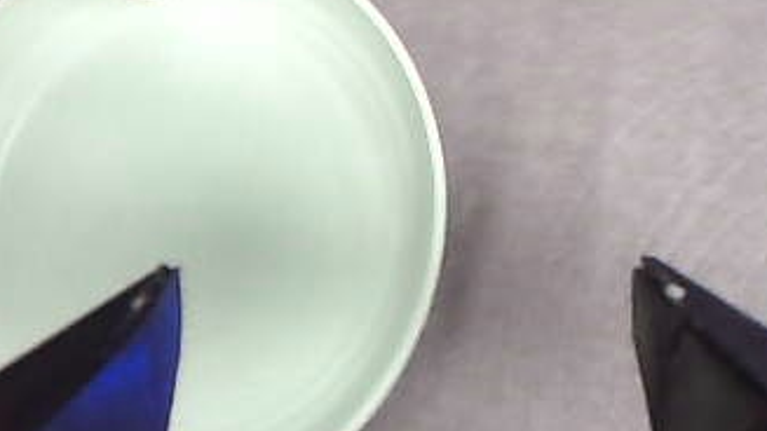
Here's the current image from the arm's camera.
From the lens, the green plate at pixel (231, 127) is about 38.3cm away.
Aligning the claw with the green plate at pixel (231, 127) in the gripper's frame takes 6.4cm left and 7.7cm down.
